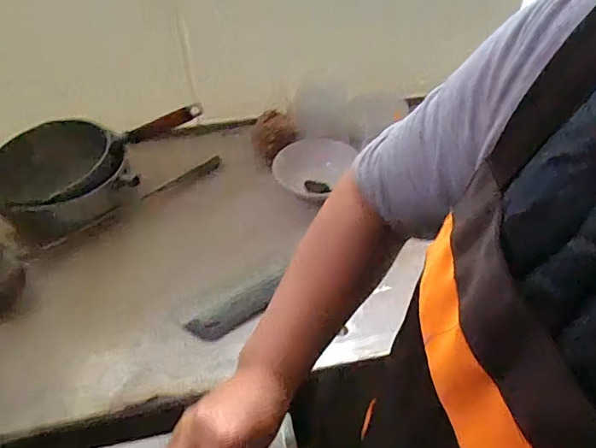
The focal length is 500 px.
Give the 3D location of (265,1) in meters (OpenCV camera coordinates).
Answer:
(-0.052, -0.363, 0.824)

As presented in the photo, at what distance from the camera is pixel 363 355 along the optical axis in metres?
0.624

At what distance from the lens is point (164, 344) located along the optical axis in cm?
64.3

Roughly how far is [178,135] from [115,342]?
38.2 cm

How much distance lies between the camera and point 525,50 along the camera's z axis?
0.249 meters

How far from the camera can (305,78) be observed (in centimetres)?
88.8

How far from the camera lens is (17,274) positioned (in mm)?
701

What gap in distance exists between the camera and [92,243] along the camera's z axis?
2.469 feet

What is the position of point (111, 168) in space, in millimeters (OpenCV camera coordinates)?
(-283, -84, 765)

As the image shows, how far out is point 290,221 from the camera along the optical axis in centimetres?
84.8

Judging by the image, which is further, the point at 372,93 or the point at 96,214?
the point at 372,93

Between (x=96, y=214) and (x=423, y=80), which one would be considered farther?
(x=423, y=80)

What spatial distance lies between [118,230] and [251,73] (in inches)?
18.70

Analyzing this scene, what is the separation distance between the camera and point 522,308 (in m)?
0.216

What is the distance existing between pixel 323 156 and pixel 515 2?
523 mm

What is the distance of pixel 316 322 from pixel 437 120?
188mm

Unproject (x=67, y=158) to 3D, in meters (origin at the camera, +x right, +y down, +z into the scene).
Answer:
(-0.387, -0.110, 0.848)

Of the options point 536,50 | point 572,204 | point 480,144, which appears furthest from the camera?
point 480,144

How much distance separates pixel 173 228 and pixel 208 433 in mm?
486

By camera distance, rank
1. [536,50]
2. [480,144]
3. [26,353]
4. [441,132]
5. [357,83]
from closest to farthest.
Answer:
[536,50]
[480,144]
[441,132]
[26,353]
[357,83]

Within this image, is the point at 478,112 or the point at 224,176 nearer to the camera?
the point at 478,112

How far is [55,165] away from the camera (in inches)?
34.11

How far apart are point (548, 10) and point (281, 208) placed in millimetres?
636
